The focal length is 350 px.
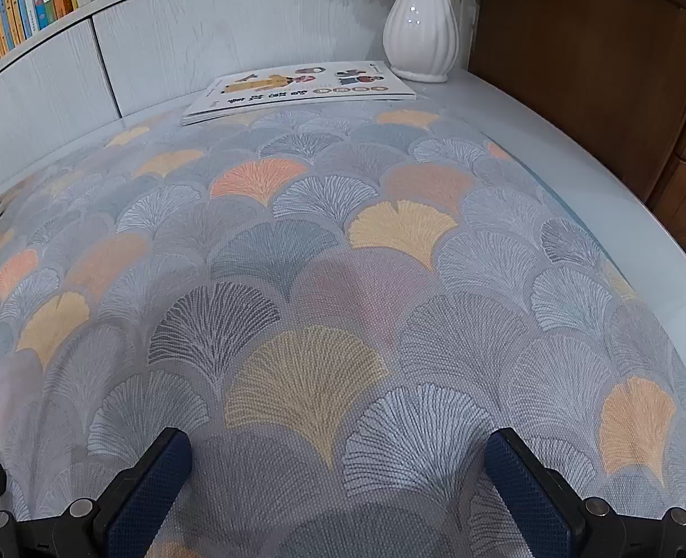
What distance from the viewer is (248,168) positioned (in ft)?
0.688

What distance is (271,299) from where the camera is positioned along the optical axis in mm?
139

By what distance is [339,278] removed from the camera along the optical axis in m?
0.145

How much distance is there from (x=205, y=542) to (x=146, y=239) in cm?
15.3

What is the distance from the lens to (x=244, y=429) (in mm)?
104

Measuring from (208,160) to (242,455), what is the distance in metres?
0.199

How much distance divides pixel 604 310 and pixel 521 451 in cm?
10.1

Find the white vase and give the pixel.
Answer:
(419, 18)

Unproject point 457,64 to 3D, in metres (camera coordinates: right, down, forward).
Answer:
(0.167, -0.325, 0.428)

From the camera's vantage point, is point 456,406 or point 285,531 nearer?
point 285,531

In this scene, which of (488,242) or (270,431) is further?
(488,242)

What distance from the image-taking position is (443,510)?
8.6cm

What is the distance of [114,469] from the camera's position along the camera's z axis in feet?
0.302

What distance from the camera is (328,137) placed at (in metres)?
0.234

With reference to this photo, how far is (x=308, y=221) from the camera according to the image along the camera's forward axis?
170 millimetres

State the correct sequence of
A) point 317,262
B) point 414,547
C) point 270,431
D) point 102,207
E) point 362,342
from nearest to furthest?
point 414,547
point 270,431
point 362,342
point 317,262
point 102,207

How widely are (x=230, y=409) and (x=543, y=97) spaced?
0.443 meters

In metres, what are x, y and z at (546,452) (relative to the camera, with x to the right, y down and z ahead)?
(0.072, 0.057, 0.095)
